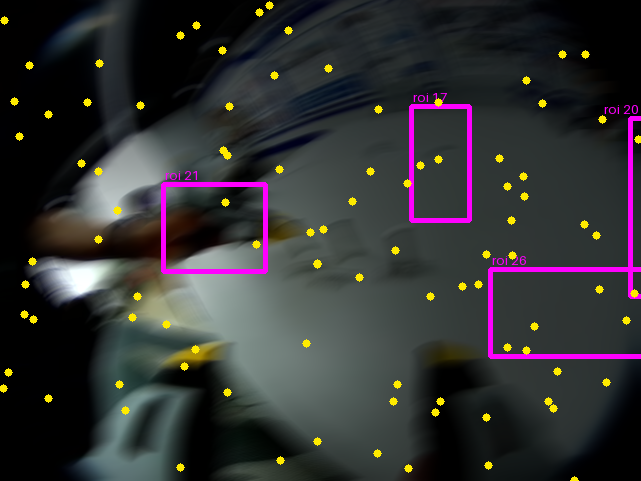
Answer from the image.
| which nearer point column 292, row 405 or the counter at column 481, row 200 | Point column 292, row 405. |
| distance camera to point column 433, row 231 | 10.3 in. |
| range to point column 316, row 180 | 22.1 in. |
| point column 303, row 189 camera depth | 21.7 in. |
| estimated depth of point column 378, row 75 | 61.6 in. |
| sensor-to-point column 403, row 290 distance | 8.7 in. |
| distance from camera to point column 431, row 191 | 12.7 in. |
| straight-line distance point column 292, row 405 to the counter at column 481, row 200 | 14.7 in. |
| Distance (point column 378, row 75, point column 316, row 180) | 76.8 in. |
